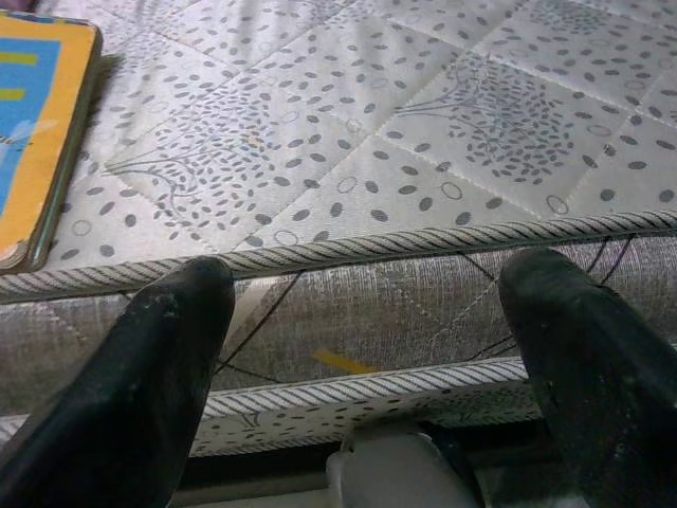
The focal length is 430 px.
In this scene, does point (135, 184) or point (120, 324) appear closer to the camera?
point (120, 324)

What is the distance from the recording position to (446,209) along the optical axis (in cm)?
19.5

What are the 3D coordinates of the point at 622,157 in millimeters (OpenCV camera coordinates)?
(138, -47, 211)

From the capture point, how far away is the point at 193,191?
206mm

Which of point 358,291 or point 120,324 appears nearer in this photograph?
point 120,324

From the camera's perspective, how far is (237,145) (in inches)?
8.77

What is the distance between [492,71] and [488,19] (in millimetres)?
61

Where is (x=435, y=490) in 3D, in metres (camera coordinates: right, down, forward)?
(0.046, 0.117, 0.213)

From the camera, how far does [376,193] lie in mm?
201

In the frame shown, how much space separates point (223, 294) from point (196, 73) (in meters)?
0.21

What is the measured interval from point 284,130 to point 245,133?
0.066 feet

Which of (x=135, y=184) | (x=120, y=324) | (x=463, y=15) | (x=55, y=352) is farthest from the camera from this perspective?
(x=463, y=15)

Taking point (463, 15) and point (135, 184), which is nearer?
point (135, 184)

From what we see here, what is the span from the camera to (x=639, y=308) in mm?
194

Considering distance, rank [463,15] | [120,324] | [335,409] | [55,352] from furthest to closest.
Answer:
[463,15], [335,409], [55,352], [120,324]

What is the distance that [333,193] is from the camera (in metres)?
0.20

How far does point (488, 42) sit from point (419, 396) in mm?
220

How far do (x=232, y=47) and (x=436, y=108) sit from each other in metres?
0.14

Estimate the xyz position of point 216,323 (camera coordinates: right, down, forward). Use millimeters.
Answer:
(-27, 15, 91)

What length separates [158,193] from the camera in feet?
0.68

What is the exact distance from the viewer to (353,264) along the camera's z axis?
183 millimetres

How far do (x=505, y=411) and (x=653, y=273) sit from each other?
0.465 ft

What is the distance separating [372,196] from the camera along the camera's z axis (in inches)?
7.90
